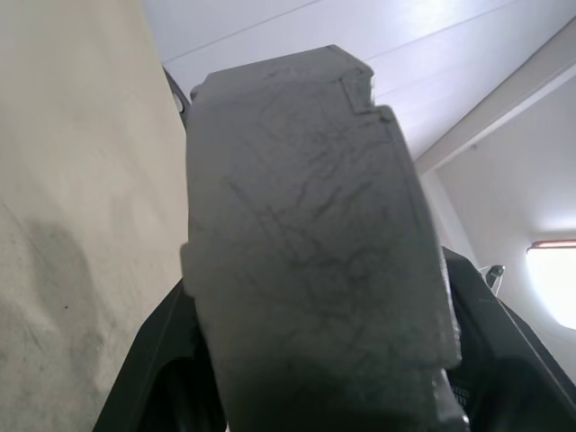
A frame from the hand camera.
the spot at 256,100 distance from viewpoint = 69 mm
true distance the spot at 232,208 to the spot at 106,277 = 206 mm
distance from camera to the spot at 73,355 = 177 mm
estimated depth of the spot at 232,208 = 61 mm
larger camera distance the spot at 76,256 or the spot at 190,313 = the spot at 76,256
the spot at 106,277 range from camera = 231 mm
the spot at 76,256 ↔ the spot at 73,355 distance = 60 mm
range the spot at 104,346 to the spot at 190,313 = 165 mm
